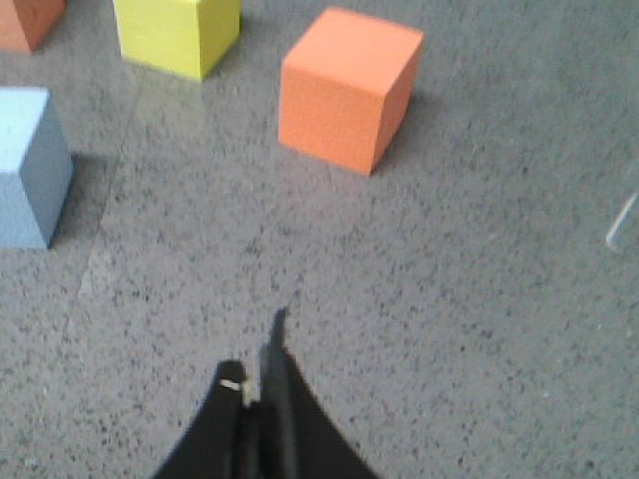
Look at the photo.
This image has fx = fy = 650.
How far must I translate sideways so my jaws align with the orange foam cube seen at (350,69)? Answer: 5cm to the right, more or less.
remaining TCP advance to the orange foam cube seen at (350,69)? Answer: It's 25cm.
